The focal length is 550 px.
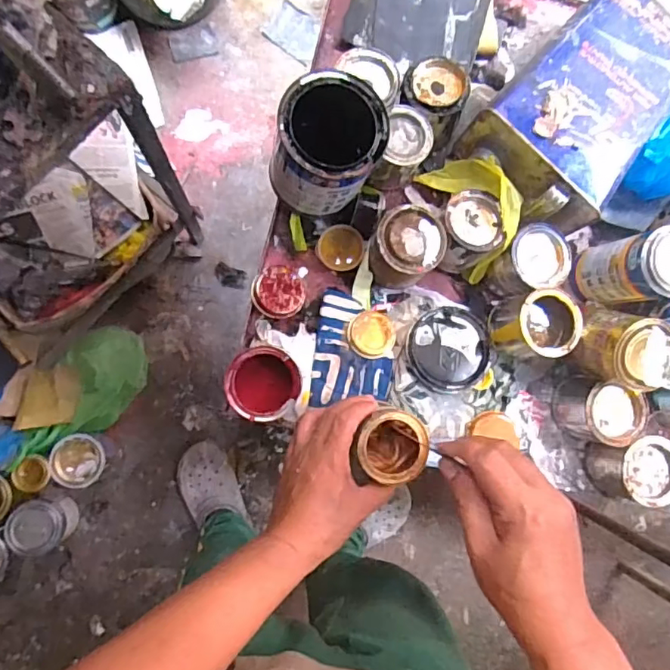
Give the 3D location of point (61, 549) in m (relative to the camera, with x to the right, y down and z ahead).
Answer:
(-0.586, 0.460, 1.190)

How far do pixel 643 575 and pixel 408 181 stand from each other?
1106mm

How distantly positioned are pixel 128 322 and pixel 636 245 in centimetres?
102.0

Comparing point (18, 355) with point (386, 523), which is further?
point (386, 523)

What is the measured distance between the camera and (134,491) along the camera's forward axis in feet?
4.046

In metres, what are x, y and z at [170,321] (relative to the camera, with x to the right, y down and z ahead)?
(-0.374, -0.032, 1.248)

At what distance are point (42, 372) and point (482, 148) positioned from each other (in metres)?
0.900

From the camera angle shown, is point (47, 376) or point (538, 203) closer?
point (538, 203)

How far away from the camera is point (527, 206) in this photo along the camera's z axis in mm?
604

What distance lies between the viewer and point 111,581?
120.0 cm

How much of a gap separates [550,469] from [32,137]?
68.3 centimetres

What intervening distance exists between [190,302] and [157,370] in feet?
0.570

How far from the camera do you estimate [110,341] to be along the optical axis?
110.3cm

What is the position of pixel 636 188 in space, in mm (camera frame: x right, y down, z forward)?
(336, -163, 602)

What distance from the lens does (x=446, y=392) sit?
622 millimetres

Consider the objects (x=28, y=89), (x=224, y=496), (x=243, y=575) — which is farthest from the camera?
(x=224, y=496)

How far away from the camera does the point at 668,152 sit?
57.3 centimetres

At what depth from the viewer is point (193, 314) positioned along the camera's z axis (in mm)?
1265

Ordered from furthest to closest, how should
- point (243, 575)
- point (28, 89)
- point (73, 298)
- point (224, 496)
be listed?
point (224, 496), point (73, 298), point (28, 89), point (243, 575)

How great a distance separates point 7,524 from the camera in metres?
1.090

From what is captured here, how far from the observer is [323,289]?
63.5 centimetres

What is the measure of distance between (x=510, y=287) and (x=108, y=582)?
3.503 ft

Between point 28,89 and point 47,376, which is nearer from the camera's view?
point 28,89
